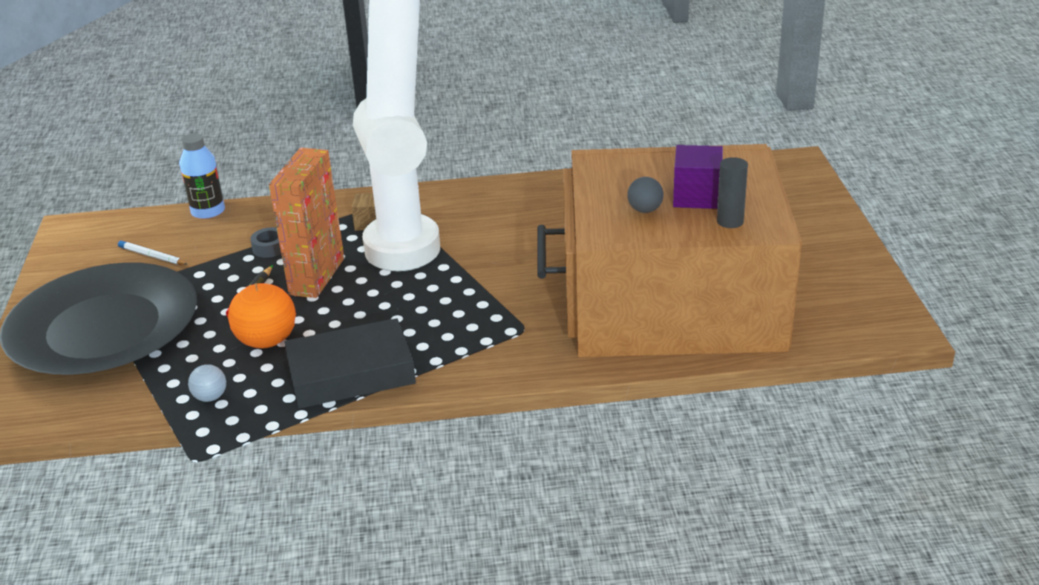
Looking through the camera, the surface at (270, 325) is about one hundred forty-six centimetres away.
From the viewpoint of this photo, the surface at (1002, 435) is two hundred thirty-nine centimetres away.
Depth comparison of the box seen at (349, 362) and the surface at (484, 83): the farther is the surface at (484, 83).
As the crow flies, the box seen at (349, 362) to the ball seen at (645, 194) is forty centimetres.
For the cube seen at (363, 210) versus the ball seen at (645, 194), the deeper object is the cube.
